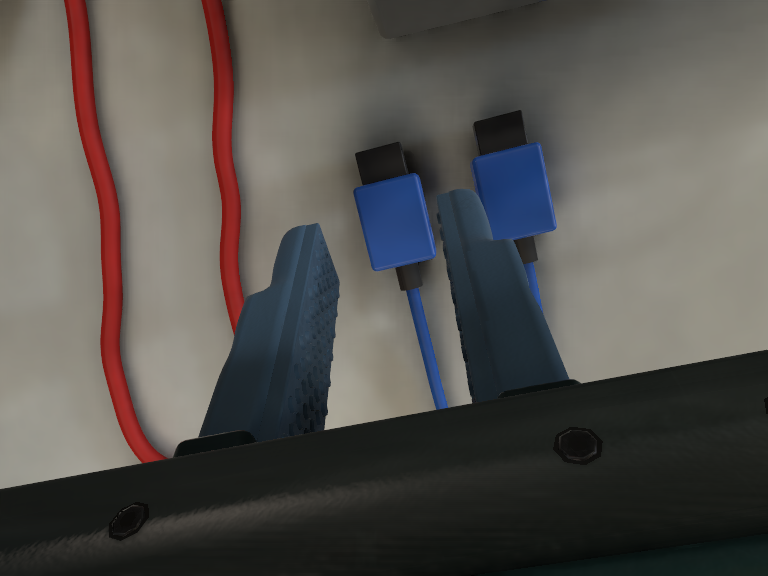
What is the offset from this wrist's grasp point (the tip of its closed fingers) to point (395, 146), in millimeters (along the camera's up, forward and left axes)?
(29, 15, -3)

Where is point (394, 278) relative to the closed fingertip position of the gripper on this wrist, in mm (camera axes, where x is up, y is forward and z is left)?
(-10, 33, -3)

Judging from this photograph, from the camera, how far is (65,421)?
0.205m

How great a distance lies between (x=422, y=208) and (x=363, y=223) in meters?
0.018

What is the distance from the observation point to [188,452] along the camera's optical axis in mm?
85

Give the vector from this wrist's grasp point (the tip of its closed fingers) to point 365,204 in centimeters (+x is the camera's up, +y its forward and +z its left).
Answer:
(1.2, 1.6, 0.6)

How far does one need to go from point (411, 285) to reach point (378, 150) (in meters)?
0.042

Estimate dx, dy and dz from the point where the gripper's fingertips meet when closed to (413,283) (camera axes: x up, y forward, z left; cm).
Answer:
(-1.1, 2.2, -0.9)

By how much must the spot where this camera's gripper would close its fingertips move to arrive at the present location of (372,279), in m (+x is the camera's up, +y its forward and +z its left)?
(-0.010, 0.034, 0.004)

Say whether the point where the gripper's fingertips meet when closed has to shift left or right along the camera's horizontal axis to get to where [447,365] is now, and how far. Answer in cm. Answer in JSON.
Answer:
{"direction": "right", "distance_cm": 2.1}

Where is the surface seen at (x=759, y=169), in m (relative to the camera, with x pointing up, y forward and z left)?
(0.035, 0.169, -0.112)

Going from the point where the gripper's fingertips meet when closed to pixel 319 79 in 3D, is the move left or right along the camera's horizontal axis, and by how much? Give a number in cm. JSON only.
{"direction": "left", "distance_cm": 2.1}

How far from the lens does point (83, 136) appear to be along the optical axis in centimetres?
18.1

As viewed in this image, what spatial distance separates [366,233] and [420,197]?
0.019 metres

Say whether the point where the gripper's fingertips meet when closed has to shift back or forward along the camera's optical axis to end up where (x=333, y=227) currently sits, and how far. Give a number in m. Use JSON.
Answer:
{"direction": "forward", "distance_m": 0.032}

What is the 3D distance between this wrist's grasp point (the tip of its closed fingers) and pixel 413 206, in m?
0.020

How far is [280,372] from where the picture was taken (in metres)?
0.101

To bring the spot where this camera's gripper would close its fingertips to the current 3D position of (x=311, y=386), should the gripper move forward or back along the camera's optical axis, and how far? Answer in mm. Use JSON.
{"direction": "back", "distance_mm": 42}

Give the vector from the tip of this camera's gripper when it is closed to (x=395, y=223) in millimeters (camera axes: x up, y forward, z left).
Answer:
(6, 16, -3)

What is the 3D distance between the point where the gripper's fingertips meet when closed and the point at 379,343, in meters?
0.049
